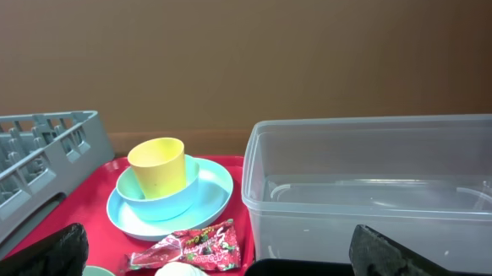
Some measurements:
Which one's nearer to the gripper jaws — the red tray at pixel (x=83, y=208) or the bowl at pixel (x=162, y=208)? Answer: The bowl.
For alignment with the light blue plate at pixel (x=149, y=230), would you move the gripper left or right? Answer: Left.
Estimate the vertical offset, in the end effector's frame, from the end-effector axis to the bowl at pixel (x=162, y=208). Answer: Down 6.1 inches.
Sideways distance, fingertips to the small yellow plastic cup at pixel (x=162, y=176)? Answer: Left 2.8 inches.
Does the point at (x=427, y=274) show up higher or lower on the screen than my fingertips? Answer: Lower.
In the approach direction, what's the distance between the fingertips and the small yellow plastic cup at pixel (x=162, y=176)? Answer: 8.5 inches.
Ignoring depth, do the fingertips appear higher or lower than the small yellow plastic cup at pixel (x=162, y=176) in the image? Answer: Lower.
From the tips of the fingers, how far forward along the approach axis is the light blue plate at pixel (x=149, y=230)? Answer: 7.6 inches.
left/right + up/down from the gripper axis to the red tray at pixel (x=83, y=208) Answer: Left 8.3 inches, down 8.0 inches.
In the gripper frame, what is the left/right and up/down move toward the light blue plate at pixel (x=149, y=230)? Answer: Left 3.5 inches, down 7.2 inches.
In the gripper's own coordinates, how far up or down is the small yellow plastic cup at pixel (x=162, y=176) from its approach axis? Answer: Down 4.5 inches.
